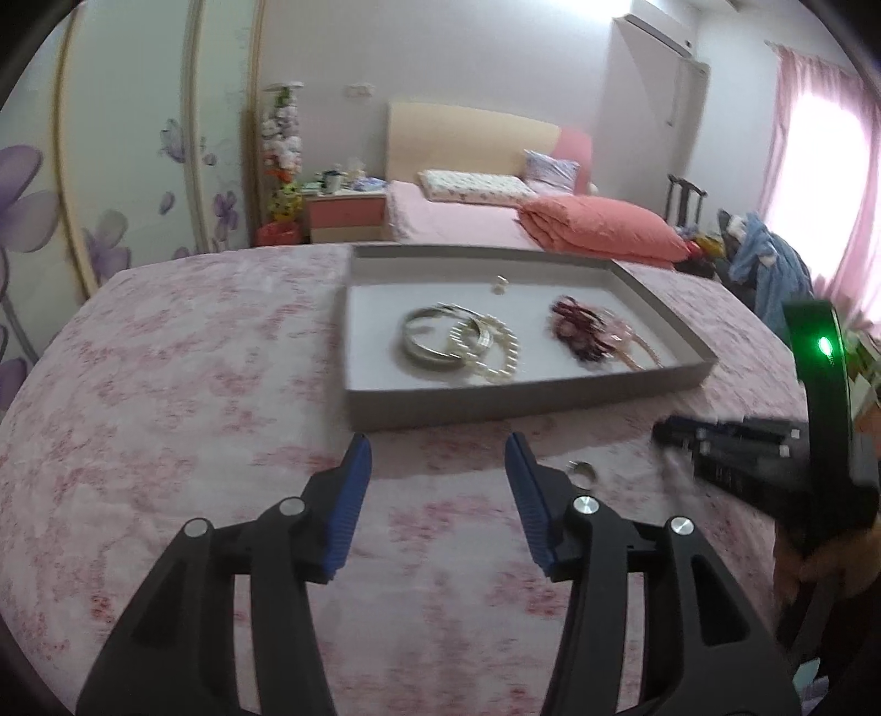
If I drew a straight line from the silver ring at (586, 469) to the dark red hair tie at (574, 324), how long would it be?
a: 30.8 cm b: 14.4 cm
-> b
